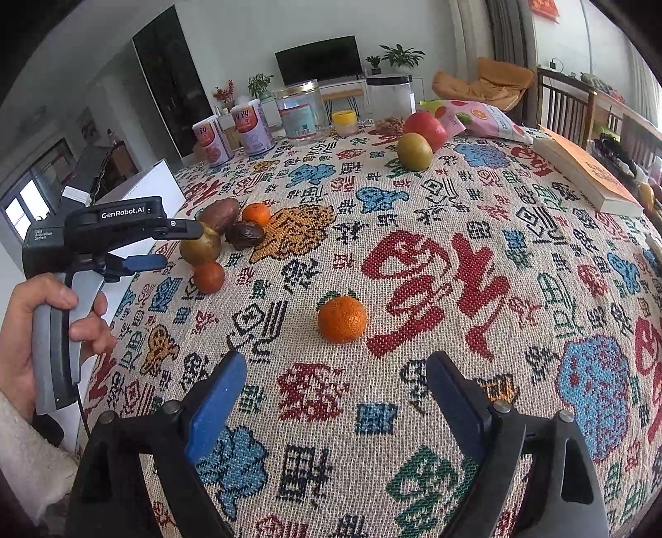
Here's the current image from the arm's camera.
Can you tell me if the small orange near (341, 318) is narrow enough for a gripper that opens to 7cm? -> yes
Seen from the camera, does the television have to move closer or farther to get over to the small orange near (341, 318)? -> closer
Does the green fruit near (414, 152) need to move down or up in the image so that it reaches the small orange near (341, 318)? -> down
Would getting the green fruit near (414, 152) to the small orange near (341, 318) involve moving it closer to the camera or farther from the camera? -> closer
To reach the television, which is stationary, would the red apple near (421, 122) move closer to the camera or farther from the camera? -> farther
